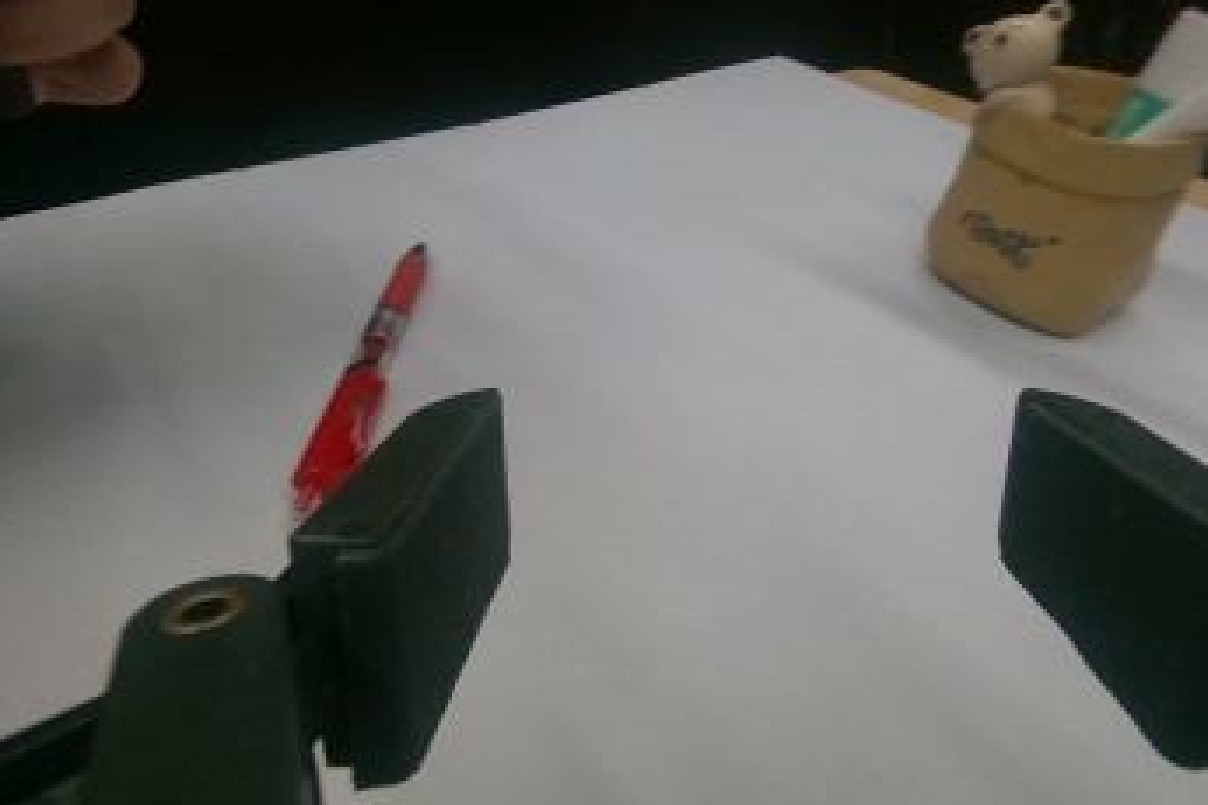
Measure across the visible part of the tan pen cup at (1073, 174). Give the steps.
True span ≈ 9.8 cm
Endpoints: (1005, 312), (1122, 77)
Span in pixels = √((1122 − 1005)² + (312 − 77)²) = 263 px
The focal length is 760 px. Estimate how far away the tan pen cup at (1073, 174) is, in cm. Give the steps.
Depth = focal length × true span ÷ span in pixels = 760 × 9.8 ÷ 263 = 28.3 cm
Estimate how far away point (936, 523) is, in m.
0.215
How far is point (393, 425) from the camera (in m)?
0.240
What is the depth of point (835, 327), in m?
0.293
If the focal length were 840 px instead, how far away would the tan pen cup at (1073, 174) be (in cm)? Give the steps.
Depth = focal length × true span ÷ span in pixels = 840 × 9.8 ÷ 263 = 31.3 cm
